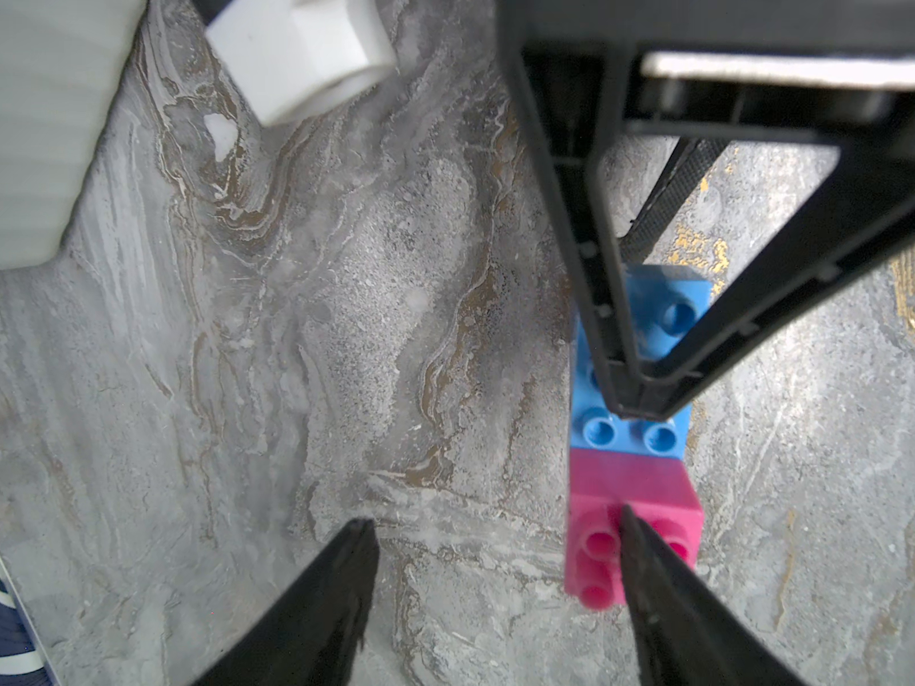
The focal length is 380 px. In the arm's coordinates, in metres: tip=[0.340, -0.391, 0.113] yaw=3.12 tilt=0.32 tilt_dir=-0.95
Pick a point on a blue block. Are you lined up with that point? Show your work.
Blue block: at (668, 291)
Going straight down, the gripper lands at: (538, 389)
Error right in the image ≈ 0.039 m
Error up in the image ≈ 0.056 m
Image right, in the arm's axes = (cos(yaw), sin(yaw)) = (cos(3.12), sin(3.12)) = (-1.000, 0.022)
Image up, in the arm's axes = (-sin(yaw), cos(yaw)) = (-0.022, -1.000)
Move = error right × image right + error up × image up = 0.039 × (-1.000, 0.022) + 0.056 × (-0.022, -1.000) = (-0.040, -0.055) m
Goal = tip + move = (0.340, -0.391) + (-0.040, -0.055) = (0.300, -0.446) m
Length of the move = √((-0.040)² + (-0.055)²) = 0.068 m
Lined up (within 0.02 m)? 0.068 ≥ 0.02, so no
